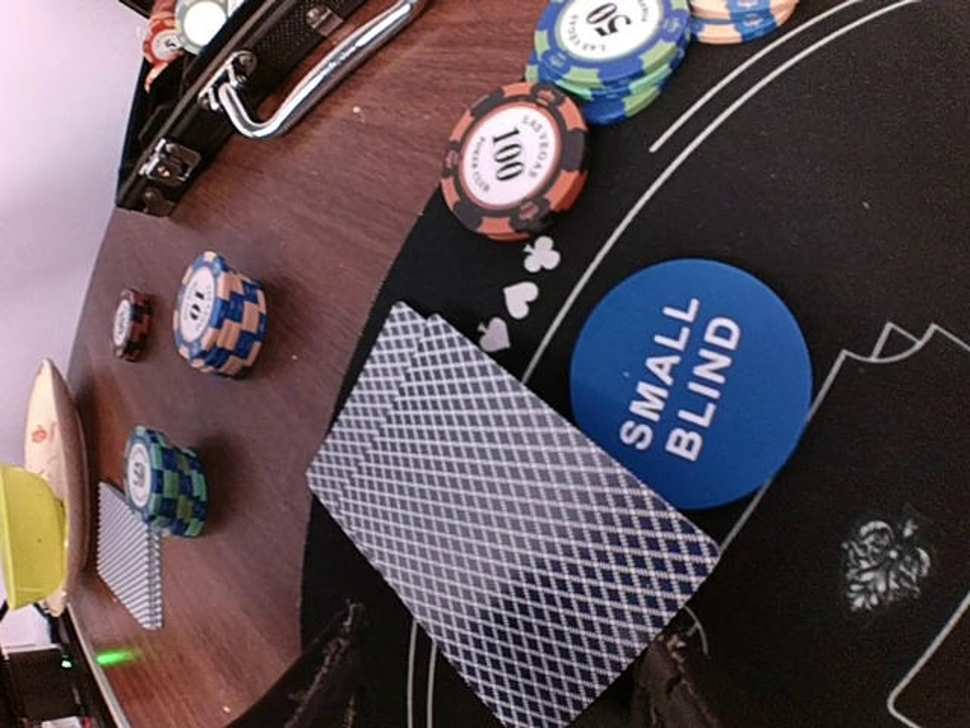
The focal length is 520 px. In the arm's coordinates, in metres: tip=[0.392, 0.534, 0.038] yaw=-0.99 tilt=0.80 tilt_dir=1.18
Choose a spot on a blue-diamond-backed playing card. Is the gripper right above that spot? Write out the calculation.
Blue-diamond-backed playing card: pixel (540, 564)
Where the gripper would land: (536, 616)
Gap right in the image ≈ 0.004 m
Gap up in the image ≈ 0.014 m
Image right, in the arm's axes = (cos(yaw), sin(yaw)) = (cos(-0.99), sin(-0.99)) = (0.549, -0.836)
Image up, in the arm's axes = (-sin(yaw), cos(yaw)) = (0.836, 0.549)
Move = gap right × image right + gap up × image up = 0.004 × (0.549, -0.836) + 0.014 × (0.836, 0.549) = (0.014, 0.004) m
Target = tip + move = (0.392, 0.534) + (0.014, 0.004) = (0.406, 0.538) m
Length of the move = √(0.014² + 0.004²) = 0.015 m
Lined up (within 0.02 m)? 0.015 < 0.02, so yes
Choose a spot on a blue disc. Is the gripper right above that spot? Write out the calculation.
Blue disc: pixel (691, 372)
Where the gripper would land: (536, 616)
Gap right in the image ≈ 0.037 m
Gap up in the image ≈ 0.051 m
Image right, in the arm's axes = (cos(yaw), sin(yaw)) = (cos(-0.99), sin(-0.99)) = (0.549, -0.836)
Image up, in the arm's axes = (-sin(yaw), cos(yaw)) = (0.836, 0.549)
Move = gap right × image right + gap up × image up = 0.037 × (0.549, -0.836) + 0.051 × (0.836, 0.549) = (0.063, -0.003) m
Target = tip + move = (0.392, 0.534) + (0.063, -0.003) = (0.455, 0.531) m
Length of the move = √(0.063² + (-0.003)²) = 0.063 m
Lined up (within 0.02 m)? 0.063 ≥ 0.02, so no
